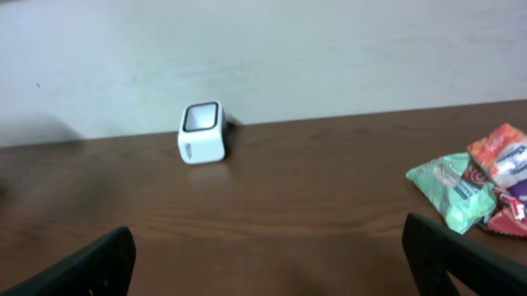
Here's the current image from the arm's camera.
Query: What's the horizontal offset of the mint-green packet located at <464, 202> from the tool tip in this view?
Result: 22.9 cm to the right
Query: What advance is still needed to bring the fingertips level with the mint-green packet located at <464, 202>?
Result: 17.7 cm
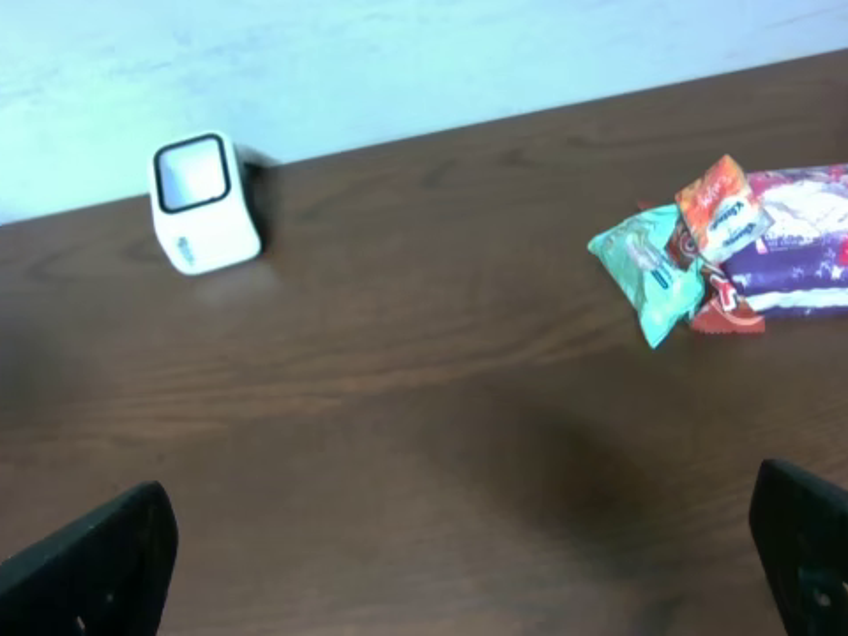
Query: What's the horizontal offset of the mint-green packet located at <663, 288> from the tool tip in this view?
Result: 16.0 cm to the right
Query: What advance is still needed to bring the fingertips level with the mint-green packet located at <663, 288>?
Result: 33.1 cm
